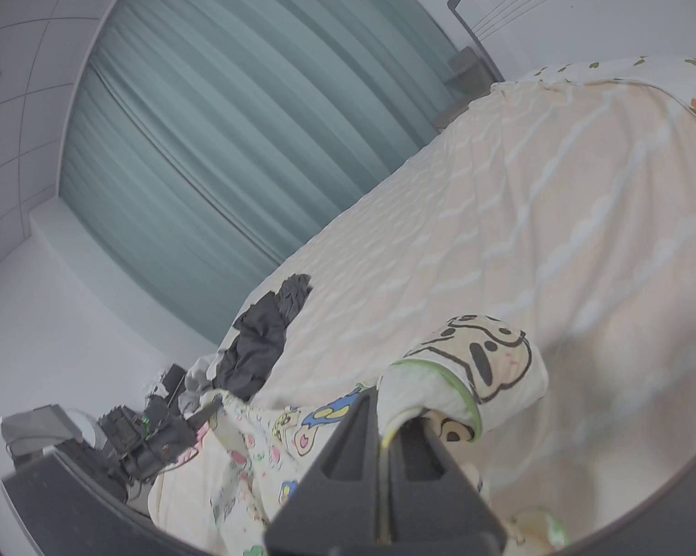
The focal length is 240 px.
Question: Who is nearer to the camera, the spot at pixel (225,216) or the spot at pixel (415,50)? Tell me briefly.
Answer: The spot at pixel (415,50), I think.

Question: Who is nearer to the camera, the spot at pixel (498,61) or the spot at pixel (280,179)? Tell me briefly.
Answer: The spot at pixel (498,61), I think.

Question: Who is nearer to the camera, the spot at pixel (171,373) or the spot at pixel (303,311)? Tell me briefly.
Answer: The spot at pixel (303,311), I think.

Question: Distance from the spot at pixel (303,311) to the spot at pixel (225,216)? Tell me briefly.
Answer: approx 1.310 m

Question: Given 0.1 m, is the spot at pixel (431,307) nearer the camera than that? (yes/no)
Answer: no

